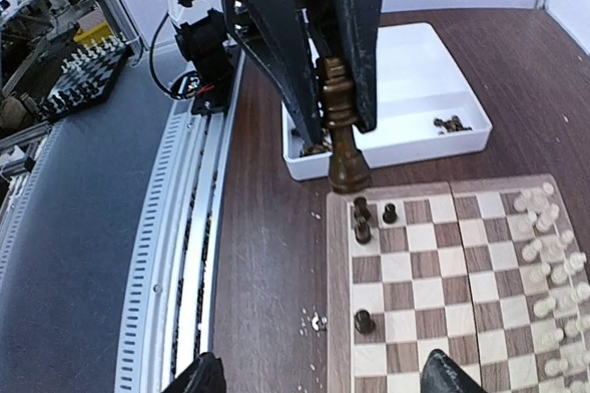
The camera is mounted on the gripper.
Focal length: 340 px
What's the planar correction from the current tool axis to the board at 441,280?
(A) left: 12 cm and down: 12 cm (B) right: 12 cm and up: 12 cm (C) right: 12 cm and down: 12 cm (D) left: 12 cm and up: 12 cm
(C)

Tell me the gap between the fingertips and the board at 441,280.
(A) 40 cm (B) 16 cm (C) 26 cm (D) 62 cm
(C)

